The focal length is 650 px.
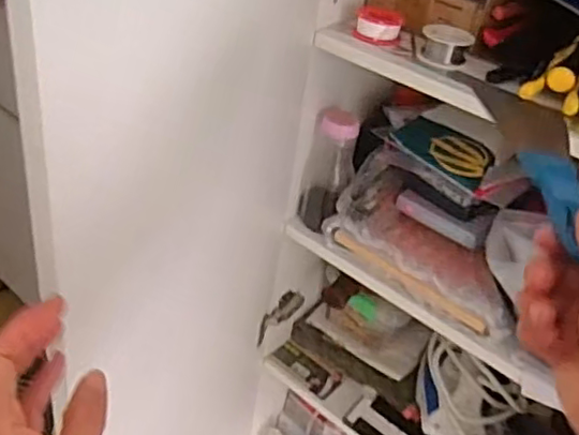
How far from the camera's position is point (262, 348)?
3.319ft

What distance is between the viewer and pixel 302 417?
121.8cm

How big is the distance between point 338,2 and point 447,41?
133 millimetres

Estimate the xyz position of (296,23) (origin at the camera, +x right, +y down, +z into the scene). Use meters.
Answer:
(0.008, -0.207, 0.682)

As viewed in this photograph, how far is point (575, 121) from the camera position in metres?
0.626

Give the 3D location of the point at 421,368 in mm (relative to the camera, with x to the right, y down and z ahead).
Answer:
(202, 230, 1029)

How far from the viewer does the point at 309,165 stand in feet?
2.811

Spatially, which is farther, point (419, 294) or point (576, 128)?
point (419, 294)

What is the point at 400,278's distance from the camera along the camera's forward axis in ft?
2.651

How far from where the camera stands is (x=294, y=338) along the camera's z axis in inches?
42.46

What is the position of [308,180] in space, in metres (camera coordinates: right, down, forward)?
(0.025, -0.050, 0.871)

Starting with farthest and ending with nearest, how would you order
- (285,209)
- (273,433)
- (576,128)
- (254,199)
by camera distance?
(273,433) > (285,209) > (254,199) > (576,128)

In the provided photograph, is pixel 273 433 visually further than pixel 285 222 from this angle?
Yes

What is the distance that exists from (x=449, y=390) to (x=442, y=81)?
469mm

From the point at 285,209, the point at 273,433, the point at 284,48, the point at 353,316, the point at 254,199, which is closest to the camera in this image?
the point at 284,48

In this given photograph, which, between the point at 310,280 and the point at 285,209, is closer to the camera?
the point at 285,209

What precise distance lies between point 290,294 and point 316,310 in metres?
0.076

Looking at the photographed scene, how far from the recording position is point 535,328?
34.4 centimetres

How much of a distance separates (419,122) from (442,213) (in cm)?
11.8

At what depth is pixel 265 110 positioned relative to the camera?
72.4 cm

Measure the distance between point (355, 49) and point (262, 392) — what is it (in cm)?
68.2

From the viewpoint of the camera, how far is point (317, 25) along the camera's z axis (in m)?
0.725

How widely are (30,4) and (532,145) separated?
1.069 ft
